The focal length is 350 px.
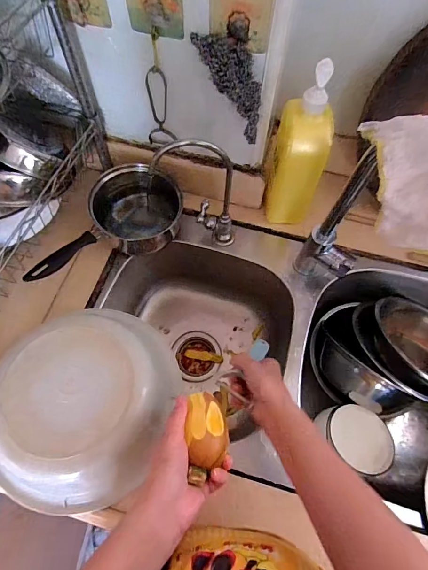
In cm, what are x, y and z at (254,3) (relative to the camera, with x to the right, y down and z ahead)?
(4.7, -32.9, 40.4)

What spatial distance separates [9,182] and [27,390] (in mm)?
331

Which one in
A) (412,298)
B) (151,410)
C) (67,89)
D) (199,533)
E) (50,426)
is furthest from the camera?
(412,298)

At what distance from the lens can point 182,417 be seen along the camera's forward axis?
1.249 ft

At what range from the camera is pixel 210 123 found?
0.586 m

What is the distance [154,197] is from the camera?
0.662m

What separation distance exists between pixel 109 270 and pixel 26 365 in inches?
9.07

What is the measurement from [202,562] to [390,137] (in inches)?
17.37

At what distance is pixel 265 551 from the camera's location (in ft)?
1.096

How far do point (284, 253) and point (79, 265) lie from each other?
419 millimetres

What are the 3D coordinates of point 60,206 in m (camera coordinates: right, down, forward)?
(-0.267, -0.137, 0.604)

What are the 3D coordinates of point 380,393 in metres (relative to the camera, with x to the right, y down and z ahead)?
(0.296, 0.193, 0.616)

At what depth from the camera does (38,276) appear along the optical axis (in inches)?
20.66

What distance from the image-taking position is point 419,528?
1.557 feet

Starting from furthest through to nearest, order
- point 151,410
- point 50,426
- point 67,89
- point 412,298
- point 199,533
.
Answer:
point 412,298 > point 67,89 > point 151,410 > point 50,426 > point 199,533

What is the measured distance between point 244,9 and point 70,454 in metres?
0.568

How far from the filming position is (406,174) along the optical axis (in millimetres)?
347

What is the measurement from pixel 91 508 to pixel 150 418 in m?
0.151

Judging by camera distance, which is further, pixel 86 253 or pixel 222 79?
pixel 86 253

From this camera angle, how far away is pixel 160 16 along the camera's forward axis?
44.1 cm

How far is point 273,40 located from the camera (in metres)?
0.438

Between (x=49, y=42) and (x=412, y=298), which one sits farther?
(x=412, y=298)
